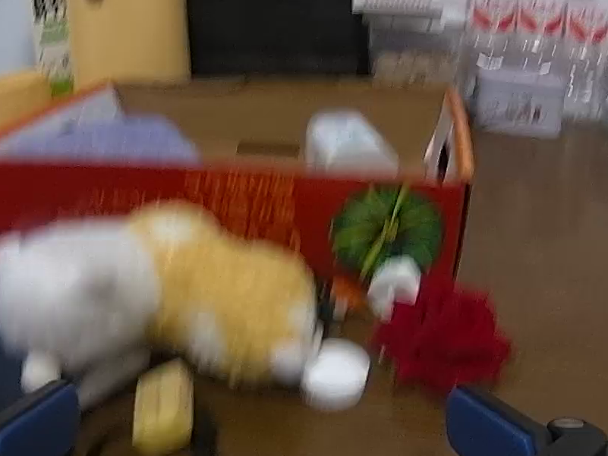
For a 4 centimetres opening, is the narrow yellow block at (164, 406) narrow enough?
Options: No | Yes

Yes

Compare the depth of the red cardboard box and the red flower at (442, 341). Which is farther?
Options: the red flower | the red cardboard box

the red cardboard box

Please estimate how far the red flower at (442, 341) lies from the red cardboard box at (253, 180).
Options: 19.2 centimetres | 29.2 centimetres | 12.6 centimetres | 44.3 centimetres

12.6 centimetres

